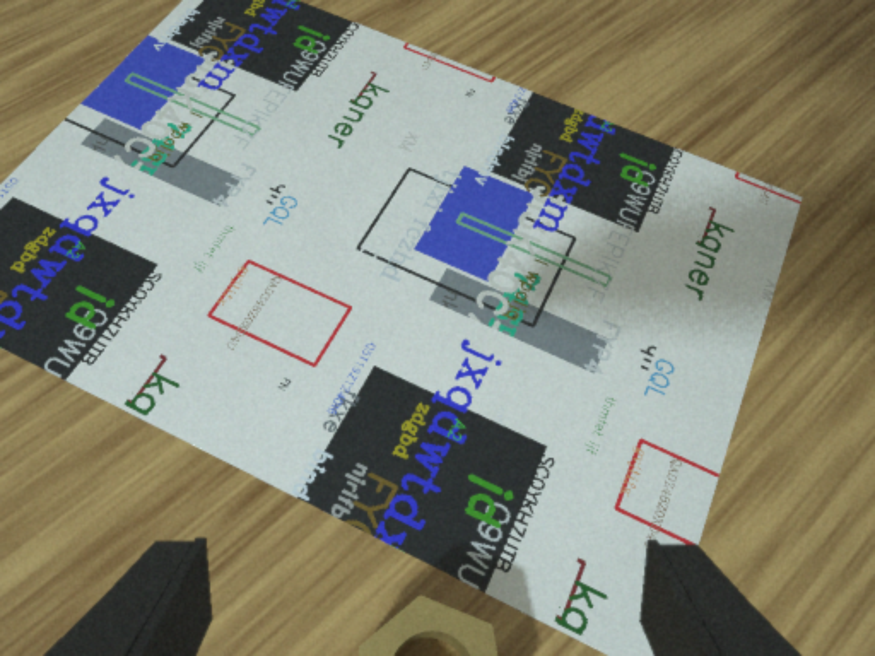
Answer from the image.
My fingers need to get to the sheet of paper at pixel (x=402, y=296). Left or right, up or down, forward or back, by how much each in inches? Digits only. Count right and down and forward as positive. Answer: (-0.4, -0.3, 6.9)
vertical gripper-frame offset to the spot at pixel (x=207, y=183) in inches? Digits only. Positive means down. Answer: -1.9
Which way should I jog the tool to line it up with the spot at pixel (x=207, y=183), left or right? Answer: left
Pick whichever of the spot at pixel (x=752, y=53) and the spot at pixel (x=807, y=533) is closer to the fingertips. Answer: spot at pixel (x=807, y=533)
